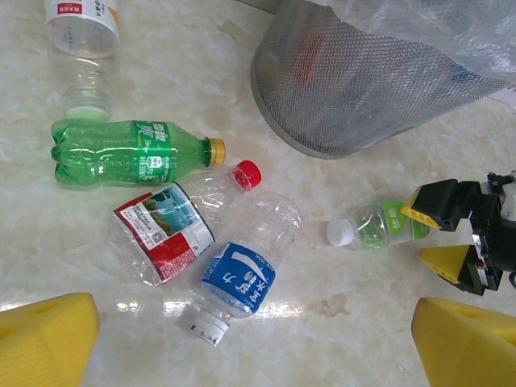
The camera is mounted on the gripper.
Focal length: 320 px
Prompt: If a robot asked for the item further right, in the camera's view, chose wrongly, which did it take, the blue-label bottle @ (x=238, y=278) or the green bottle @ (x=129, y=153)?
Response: the green bottle

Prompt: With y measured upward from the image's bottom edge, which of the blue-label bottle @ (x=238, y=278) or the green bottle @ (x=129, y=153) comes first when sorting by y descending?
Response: the green bottle

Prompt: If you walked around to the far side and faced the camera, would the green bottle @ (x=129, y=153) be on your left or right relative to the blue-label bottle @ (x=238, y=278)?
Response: right

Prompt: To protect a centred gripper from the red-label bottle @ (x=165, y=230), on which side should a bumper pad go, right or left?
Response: left

